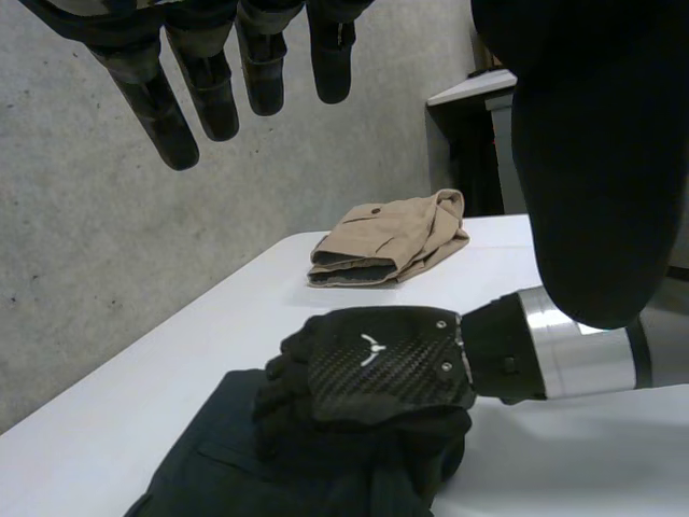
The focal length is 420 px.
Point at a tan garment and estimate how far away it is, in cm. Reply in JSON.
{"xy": [393, 242], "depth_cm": 61.2}
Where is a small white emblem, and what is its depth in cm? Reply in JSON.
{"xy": [374, 346], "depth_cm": 25.3}
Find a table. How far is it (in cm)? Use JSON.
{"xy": [130, 409], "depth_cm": 52.0}
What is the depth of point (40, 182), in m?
0.607
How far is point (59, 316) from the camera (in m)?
0.626
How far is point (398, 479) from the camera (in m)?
0.262
